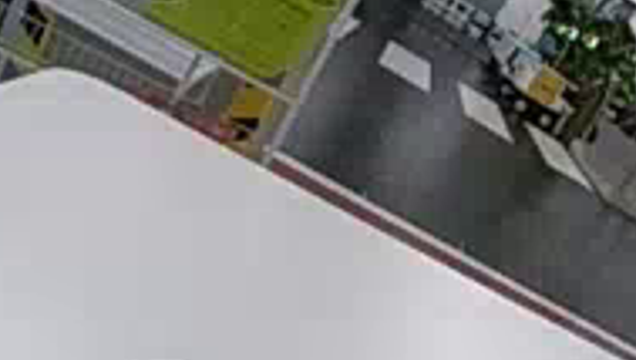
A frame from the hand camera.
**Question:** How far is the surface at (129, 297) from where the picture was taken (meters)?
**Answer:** Around 0.418 m.

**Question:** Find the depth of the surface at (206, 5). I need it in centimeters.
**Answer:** 151.5 cm or so.

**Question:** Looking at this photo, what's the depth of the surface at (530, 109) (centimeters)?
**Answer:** Approximately 652.6 cm.

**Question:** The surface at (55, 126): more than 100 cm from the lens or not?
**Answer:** Nope.

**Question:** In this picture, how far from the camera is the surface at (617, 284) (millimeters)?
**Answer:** About 4107 mm from the camera.

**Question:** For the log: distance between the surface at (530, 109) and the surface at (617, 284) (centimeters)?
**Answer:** Just about 274.6 cm.

